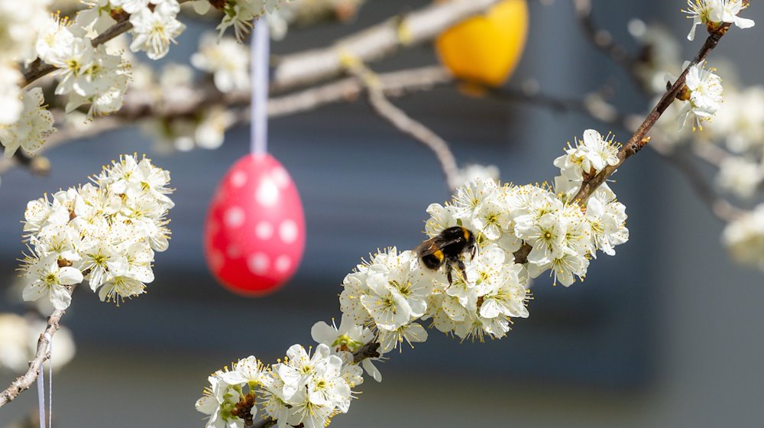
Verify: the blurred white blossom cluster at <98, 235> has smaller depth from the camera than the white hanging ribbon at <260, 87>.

Yes.

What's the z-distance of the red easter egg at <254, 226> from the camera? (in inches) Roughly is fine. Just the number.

23

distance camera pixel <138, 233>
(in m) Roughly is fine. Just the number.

0.38

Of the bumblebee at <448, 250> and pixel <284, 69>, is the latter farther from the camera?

Yes.

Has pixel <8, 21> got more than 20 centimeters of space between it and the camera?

Yes.

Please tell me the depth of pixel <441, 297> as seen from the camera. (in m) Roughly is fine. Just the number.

0.38

